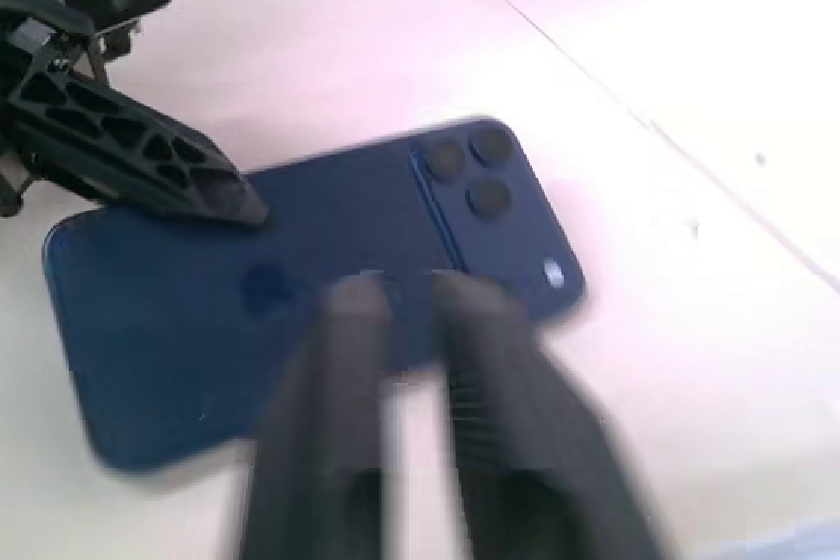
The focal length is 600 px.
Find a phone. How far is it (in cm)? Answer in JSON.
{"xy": [136, 314], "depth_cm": 16.1}
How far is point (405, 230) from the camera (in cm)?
18.3
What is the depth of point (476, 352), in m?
0.073
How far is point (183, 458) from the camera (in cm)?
15.2
